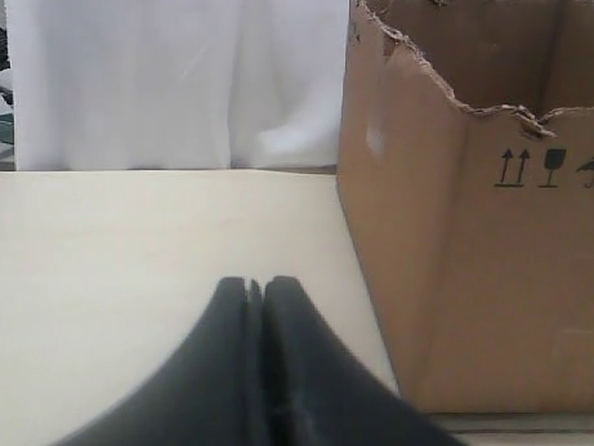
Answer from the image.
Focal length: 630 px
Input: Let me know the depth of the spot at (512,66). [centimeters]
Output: 57
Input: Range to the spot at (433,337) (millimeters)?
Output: 355
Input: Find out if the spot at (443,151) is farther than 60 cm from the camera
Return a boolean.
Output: false
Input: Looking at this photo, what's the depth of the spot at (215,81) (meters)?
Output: 0.66
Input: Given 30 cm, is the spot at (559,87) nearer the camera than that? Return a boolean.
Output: false
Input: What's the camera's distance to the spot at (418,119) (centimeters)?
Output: 34
